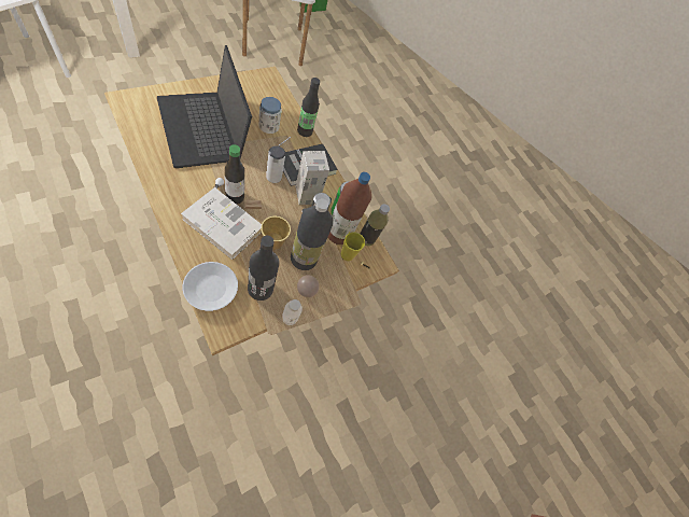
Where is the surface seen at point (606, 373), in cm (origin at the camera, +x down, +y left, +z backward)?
(65.3, -149.4, -222.4)

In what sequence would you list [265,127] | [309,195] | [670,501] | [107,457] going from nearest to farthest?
[309,195]
[265,127]
[107,457]
[670,501]

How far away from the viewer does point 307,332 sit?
6.262 feet

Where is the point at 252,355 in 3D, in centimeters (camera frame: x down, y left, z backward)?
(44.9, 42.4, -179.8)

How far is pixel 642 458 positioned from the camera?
6.712 feet

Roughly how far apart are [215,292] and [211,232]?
0.18 m

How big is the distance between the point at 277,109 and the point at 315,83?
0.547 ft

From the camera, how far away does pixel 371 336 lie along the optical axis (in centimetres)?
198.0

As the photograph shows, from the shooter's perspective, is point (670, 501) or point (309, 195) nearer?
point (309, 195)

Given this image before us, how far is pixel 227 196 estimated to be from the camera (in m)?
1.25

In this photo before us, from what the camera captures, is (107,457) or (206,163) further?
(107,457)

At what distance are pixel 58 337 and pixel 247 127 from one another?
4.059 ft

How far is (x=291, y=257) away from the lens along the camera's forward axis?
122.2cm

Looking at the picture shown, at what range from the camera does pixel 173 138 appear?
1313mm

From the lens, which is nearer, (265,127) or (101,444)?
(265,127)

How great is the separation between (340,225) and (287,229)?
16.3 centimetres

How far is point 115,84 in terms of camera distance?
227.9 centimetres

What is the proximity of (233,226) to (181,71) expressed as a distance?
1.78m

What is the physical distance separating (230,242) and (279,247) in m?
0.15

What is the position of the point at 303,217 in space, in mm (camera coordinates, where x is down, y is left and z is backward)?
(-109, 109, -1029)

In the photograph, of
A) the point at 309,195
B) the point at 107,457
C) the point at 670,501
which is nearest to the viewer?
the point at 309,195

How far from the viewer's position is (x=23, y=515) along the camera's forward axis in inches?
54.13

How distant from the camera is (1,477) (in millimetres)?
1405
